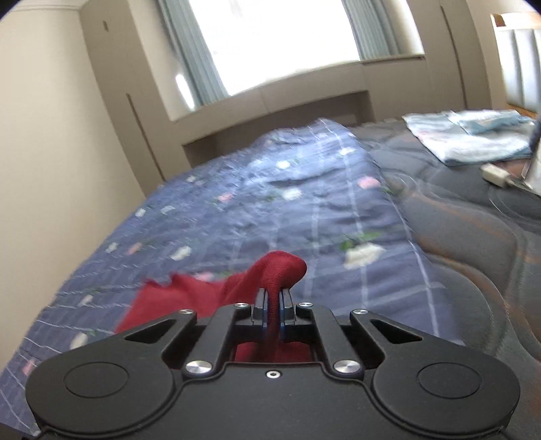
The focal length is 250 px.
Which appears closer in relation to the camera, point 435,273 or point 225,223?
point 435,273

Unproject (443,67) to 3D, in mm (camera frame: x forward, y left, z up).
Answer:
(1124, -1118, 1098)

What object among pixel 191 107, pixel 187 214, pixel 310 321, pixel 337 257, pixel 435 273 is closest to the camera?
pixel 310 321

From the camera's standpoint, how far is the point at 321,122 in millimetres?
1074

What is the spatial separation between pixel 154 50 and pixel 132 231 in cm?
161.3

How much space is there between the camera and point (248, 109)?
1535mm

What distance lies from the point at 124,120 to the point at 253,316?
2139 mm

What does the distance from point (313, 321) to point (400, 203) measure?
0.431m

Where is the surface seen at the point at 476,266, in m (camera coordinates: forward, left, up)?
(0.255, -0.267, -0.045)

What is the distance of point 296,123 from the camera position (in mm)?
1649

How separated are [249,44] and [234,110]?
0.783m

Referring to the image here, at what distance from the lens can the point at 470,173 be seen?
43.6cm

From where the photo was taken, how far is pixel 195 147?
1.858 metres

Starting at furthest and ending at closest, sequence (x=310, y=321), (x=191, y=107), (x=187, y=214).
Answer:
(x=191, y=107) → (x=187, y=214) → (x=310, y=321)

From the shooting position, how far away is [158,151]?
174.4 centimetres

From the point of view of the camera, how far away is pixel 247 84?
1.838 m

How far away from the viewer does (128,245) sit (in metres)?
0.666

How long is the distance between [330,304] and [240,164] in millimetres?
831

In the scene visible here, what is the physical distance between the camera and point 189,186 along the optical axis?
3.259 ft

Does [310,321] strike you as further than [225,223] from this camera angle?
No

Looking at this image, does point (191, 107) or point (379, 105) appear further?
point (191, 107)

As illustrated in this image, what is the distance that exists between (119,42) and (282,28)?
1321mm

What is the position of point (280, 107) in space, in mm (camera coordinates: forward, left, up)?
(1502, -37, 809)
